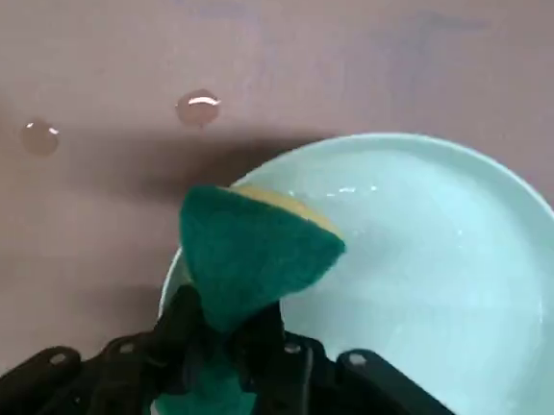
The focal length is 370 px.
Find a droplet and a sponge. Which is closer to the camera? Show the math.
Droplet: pixel (39, 136), depth ~ 16.8 cm
Sponge: pixel (256, 246), depth ~ 12.7 cm
Depths: 12.7 < 16.8
Answer: sponge
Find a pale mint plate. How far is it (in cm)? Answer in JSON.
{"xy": [441, 284], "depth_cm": 17.3}
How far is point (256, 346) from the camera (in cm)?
10.7
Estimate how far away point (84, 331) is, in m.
0.185
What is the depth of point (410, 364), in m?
0.181
